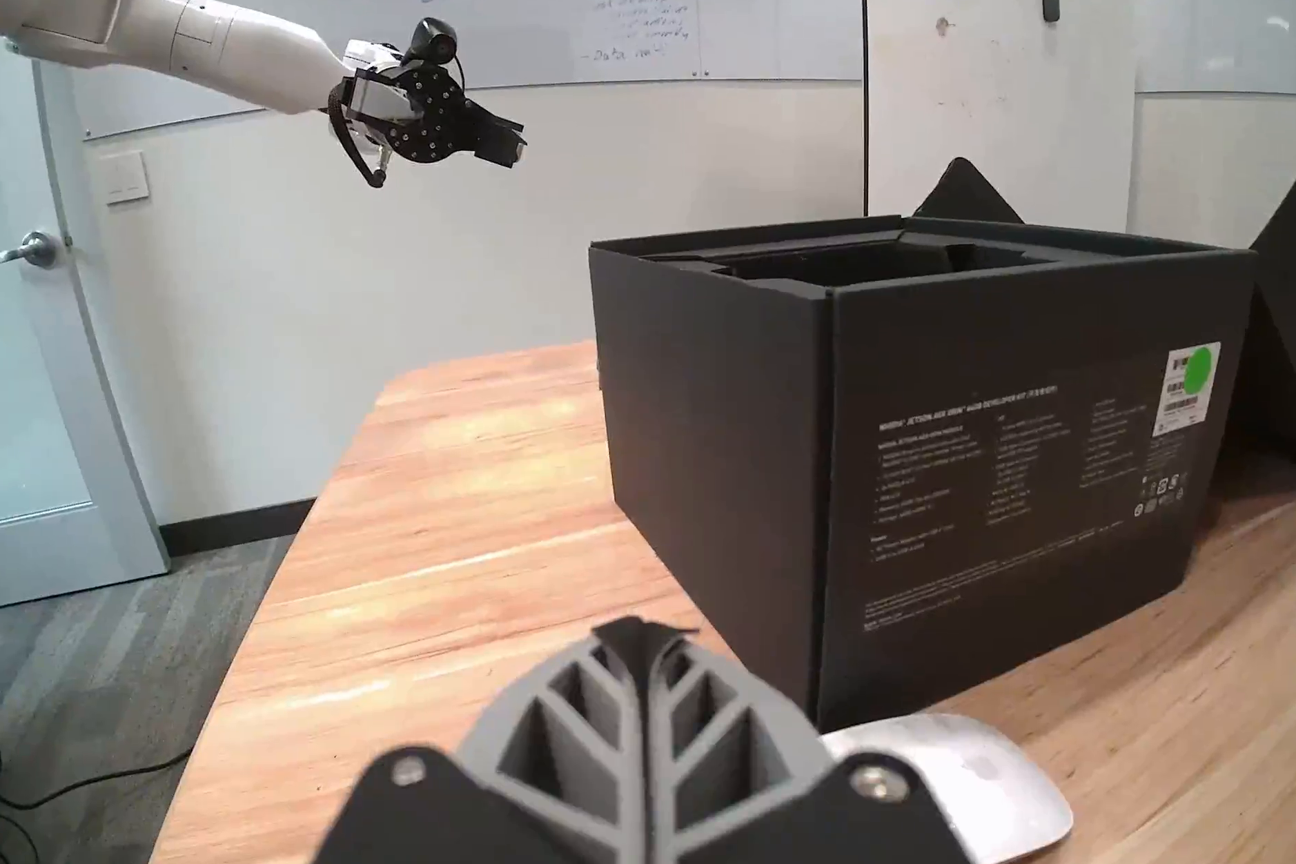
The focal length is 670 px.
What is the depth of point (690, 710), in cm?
9.2
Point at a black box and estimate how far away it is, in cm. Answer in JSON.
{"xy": [915, 447], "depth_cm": 18.8}
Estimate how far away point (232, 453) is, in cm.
198.0
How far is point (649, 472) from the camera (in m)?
0.334
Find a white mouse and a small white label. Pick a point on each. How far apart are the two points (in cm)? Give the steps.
White mouse: pixel (1001, 803), depth: about 17.8 cm
Small white label: pixel (1185, 399), depth: about 23.1 cm
Offset across the image: about 15.9 cm
Depth offset = 23.1 - 17.8 = 5.3 cm
Total distance = sqrt(offset across the image^2 + depth offset^2) = sqrt(15.9^2 + 5.3^2) = 16.8 cm
